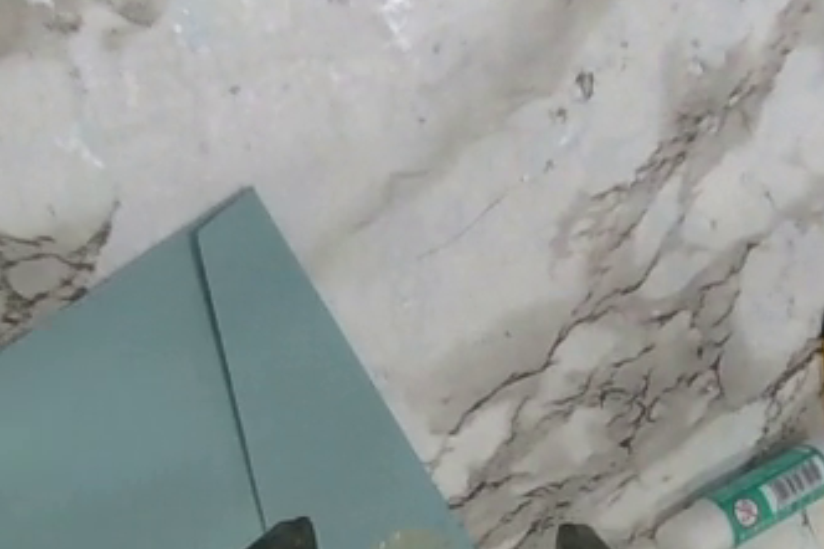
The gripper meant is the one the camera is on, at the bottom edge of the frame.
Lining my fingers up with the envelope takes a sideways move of 2.4 in left.
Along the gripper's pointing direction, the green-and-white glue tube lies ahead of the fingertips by 4.0 in.
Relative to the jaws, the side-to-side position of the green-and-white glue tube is 3.8 in right.
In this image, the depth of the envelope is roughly 9.1 in.
